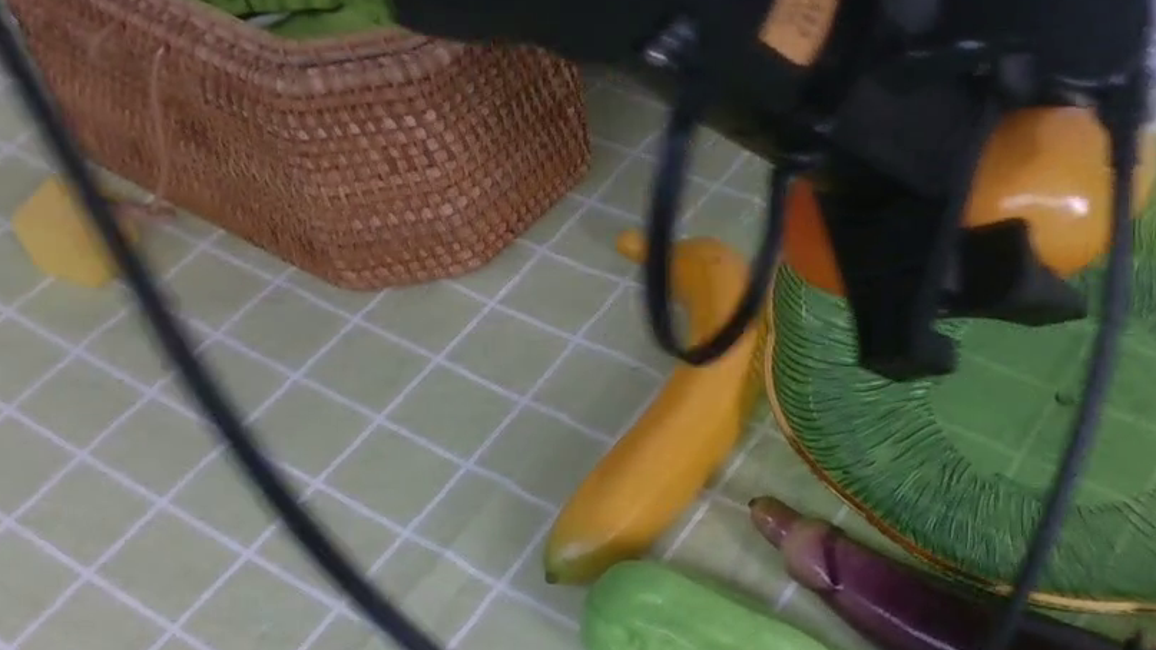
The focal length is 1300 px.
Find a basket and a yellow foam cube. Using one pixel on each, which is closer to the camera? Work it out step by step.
Basket: pixel (383, 146), depth ≈ 52.3 cm
Yellow foam cube: pixel (52, 225), depth ≈ 60.0 cm
Comparison: 52.3 < 60.0
Closer to the camera: basket
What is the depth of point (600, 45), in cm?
28.4
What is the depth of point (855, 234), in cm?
35.4
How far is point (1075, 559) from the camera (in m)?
0.482
